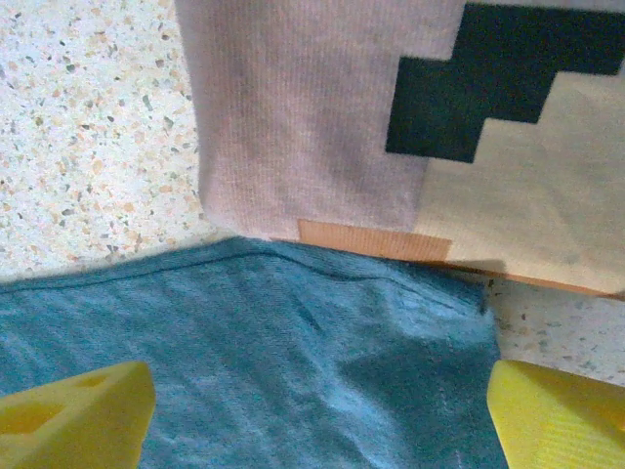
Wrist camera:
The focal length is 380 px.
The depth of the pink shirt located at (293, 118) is 57 millimeters.
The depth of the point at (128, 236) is 128 millimeters.
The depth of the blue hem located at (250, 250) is 119 millimeters.
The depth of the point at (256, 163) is 63 millimeters.
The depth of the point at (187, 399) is 142 millimeters.
